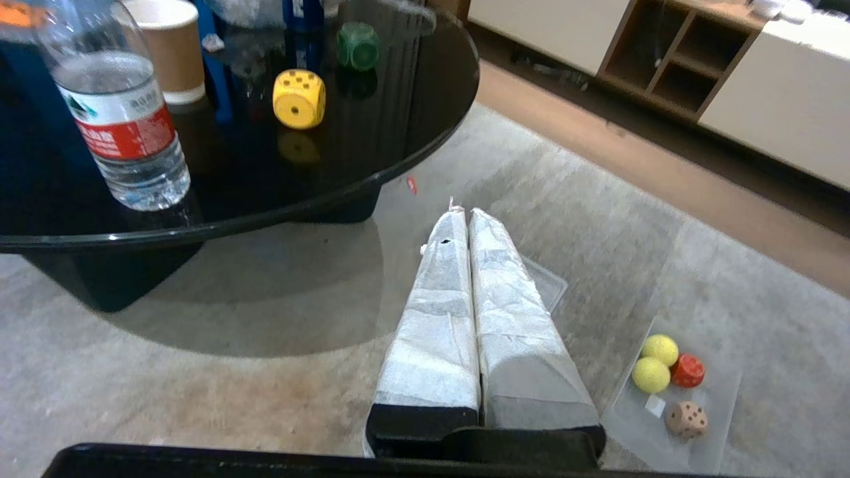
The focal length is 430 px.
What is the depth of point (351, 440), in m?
0.70
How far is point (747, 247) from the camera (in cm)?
119.0
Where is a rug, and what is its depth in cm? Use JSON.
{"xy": [234, 362], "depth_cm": 75.5}
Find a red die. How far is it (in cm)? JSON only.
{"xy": [688, 369], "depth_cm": 82.3}
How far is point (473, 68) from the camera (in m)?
0.69
